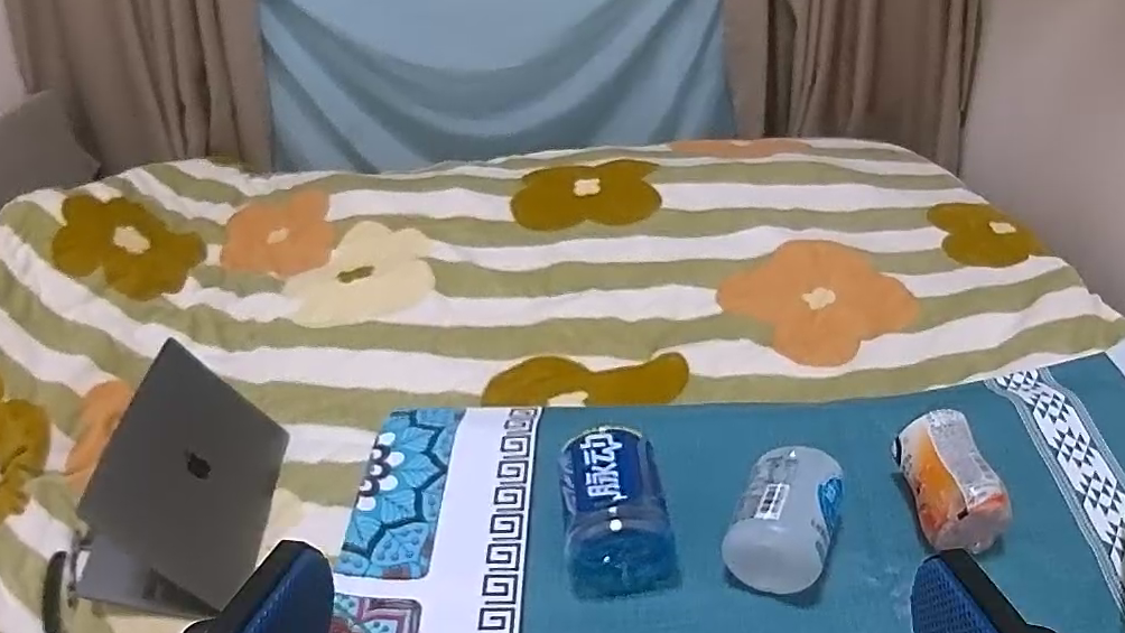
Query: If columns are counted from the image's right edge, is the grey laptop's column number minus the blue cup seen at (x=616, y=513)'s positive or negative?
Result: positive
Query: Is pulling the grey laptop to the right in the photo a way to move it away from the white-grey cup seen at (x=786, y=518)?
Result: no
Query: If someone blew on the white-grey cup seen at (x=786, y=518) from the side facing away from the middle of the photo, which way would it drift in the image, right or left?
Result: left
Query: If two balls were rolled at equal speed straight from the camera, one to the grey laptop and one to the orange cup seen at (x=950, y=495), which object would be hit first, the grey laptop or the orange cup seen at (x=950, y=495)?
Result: the orange cup
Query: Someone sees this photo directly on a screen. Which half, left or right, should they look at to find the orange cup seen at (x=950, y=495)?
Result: right
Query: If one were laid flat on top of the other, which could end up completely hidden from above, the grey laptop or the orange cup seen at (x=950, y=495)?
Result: the orange cup
